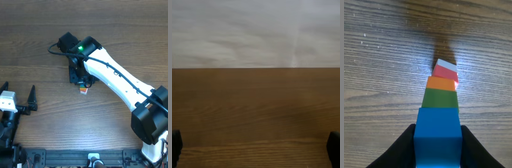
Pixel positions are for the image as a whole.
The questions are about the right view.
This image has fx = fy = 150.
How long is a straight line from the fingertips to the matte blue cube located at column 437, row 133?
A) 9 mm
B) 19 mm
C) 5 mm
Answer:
B
